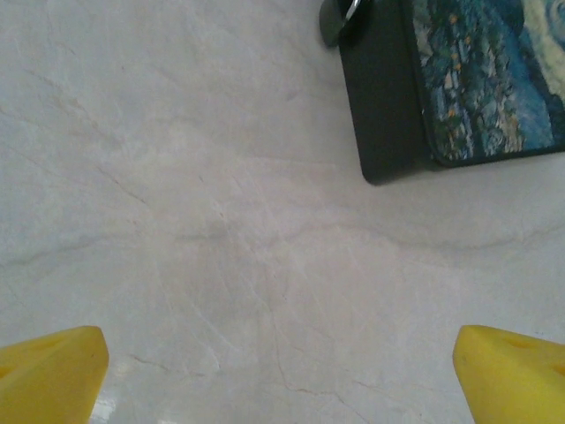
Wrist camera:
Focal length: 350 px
The actual distance between the point at (253,316) and the point at (545,19) is close to 24.4 cm.
Of the point at (90,404) and the point at (250,216), the more remote from the camera is the point at (250,216).
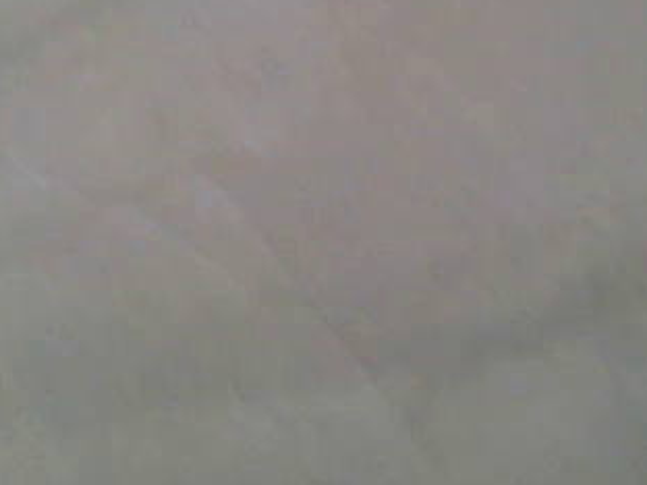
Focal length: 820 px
The actual distance between the point at (98,316) and the point at (71,129) is close to 4.3 cm.
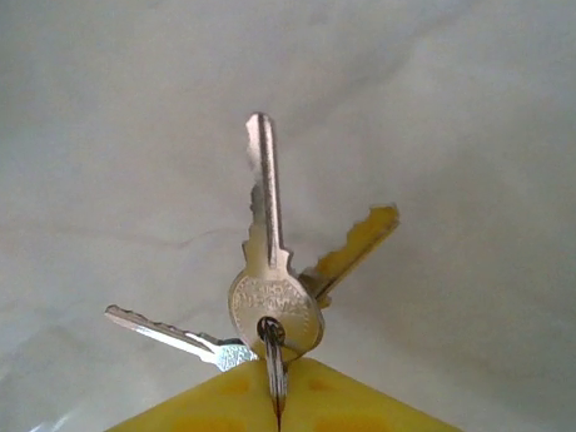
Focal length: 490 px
The actual distance between the point at (15,352) and the point at (559,228) is close to 25.4 cm.
